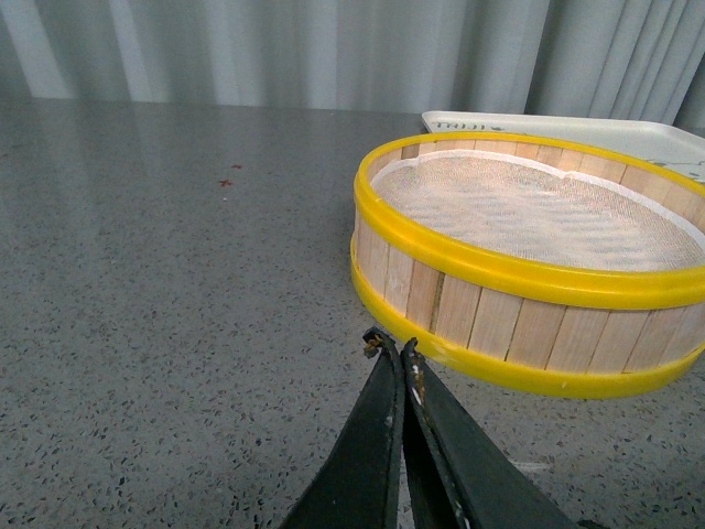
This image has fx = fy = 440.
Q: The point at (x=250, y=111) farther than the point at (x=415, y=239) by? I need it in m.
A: 0.469 m
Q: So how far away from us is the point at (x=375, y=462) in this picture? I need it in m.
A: 0.066 m
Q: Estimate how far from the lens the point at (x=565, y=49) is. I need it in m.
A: 0.661 m
